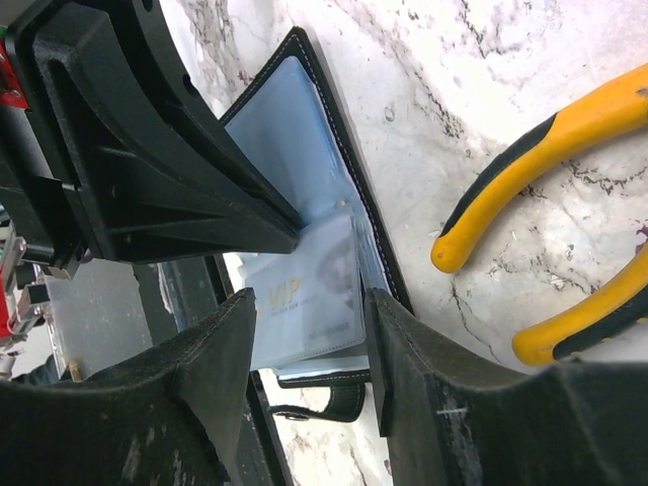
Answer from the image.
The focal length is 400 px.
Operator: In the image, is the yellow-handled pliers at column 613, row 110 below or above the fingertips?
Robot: Above
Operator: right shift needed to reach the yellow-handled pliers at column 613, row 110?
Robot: Yes
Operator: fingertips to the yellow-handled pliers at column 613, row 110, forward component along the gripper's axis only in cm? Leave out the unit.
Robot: 0.7
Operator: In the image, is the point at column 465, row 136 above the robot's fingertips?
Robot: Yes
